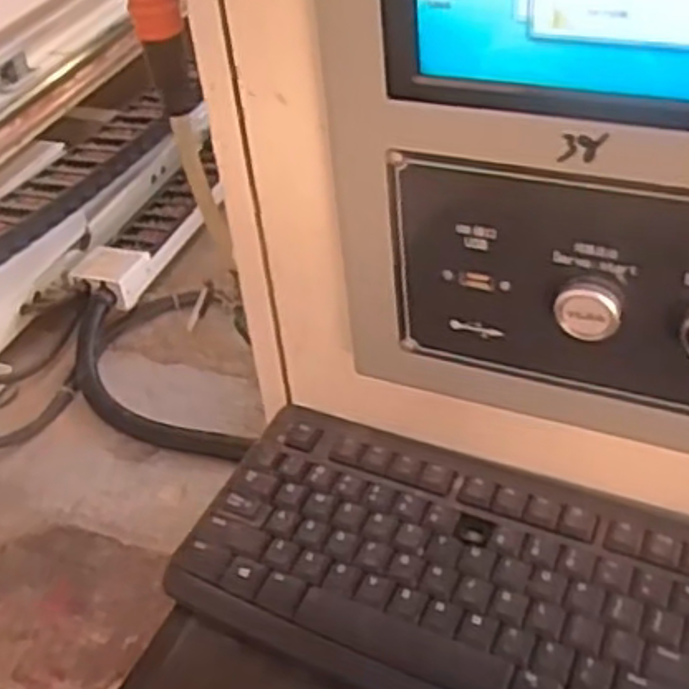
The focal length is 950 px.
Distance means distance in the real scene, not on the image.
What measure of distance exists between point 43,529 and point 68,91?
3.338ft

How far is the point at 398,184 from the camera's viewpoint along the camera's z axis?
17.63 inches

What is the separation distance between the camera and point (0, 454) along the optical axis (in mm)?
2088

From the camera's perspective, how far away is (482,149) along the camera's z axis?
419 mm

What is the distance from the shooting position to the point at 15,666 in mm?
1755

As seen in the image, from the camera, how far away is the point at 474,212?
0.444 meters

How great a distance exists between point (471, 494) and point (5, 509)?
5.610ft

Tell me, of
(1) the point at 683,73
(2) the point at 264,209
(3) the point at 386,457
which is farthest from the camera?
(3) the point at 386,457

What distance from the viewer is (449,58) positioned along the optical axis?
40.5 centimetres

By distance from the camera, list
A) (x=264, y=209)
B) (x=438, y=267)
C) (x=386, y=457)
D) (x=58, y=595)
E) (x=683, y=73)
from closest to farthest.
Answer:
(x=683, y=73) → (x=438, y=267) → (x=264, y=209) → (x=386, y=457) → (x=58, y=595)

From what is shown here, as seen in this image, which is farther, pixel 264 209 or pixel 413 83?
pixel 264 209

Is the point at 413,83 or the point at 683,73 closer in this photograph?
the point at 683,73

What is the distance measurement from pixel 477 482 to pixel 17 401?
1903mm

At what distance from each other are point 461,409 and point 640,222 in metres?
0.234

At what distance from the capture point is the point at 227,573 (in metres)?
0.525

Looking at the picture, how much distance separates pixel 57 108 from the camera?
2.205 metres

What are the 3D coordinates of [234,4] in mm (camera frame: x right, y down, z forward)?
(-53, -165, 450)

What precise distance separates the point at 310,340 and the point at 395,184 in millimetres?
154

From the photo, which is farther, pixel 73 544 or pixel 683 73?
pixel 73 544

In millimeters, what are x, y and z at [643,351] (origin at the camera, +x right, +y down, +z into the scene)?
(138, 3, 450)

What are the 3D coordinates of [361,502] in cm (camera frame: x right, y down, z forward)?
(0.9, 9.0, 55.3)

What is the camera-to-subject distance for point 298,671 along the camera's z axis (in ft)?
1.629

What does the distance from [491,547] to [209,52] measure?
300 millimetres
